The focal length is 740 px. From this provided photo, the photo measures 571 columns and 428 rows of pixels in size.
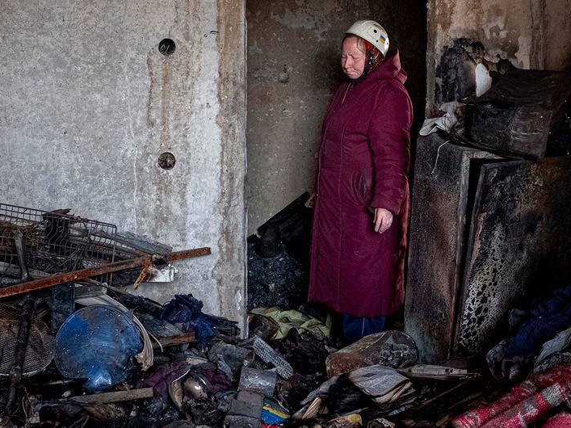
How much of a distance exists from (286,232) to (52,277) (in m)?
2.16

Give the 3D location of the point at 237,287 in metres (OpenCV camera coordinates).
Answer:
(-0.32, 0.48, 4.86)

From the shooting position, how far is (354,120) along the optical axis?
15.1ft

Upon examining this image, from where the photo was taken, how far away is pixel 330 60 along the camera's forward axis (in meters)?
5.94

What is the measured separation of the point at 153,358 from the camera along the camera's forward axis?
4072 mm

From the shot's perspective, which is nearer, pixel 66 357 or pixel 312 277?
pixel 66 357

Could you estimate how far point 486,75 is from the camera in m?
4.62

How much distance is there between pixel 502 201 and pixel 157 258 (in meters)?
2.02

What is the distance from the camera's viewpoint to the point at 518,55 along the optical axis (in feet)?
15.2

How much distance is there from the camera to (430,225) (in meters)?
4.35

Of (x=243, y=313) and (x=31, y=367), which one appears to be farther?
(x=243, y=313)

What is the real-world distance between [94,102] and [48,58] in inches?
14.7

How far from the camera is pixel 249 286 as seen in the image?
562cm

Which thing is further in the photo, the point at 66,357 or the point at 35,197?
the point at 35,197

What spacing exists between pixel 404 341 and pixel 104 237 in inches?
75.9

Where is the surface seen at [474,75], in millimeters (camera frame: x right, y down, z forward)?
(1171, -858, 4614)

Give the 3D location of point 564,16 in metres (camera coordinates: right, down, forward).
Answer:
(1.72, -1.22, 4.59)

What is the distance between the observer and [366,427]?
380 cm

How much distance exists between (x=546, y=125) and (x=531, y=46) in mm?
990

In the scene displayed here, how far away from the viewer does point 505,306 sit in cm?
427

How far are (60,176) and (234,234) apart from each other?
1139mm
